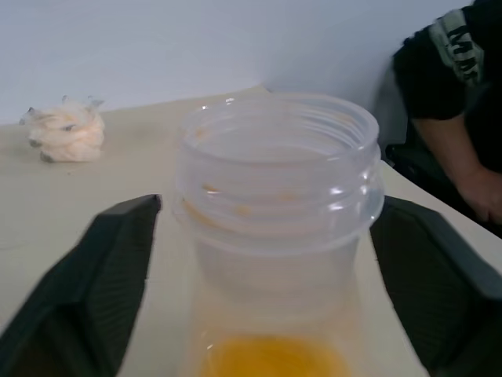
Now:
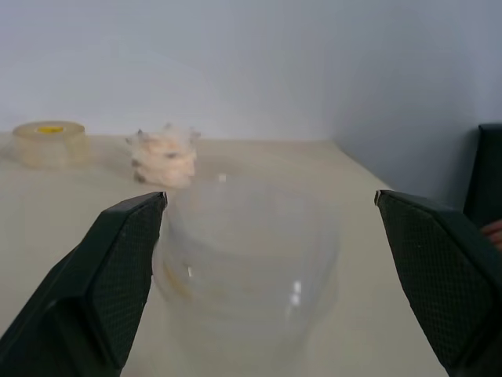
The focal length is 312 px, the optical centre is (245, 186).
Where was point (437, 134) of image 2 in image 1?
[373, 57]
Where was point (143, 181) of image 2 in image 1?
[51, 161]
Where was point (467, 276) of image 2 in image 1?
on the gripper
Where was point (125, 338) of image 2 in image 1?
on the gripper
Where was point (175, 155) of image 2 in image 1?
[72, 126]
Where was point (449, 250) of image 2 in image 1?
on the gripper
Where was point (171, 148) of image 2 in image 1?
[68, 120]
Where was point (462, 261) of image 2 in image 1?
on the gripper
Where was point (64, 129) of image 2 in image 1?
out of view
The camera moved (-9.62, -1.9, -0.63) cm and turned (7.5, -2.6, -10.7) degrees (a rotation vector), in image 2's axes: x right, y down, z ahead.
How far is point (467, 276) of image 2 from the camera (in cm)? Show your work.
Match in image 1: it moves with the camera, so can't triangulate
Depth by eye ~ 6.2 cm
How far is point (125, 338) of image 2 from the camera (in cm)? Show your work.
Match in image 1: it moves with the camera, so can't triangulate
Depth by eye ~ 7.1 cm
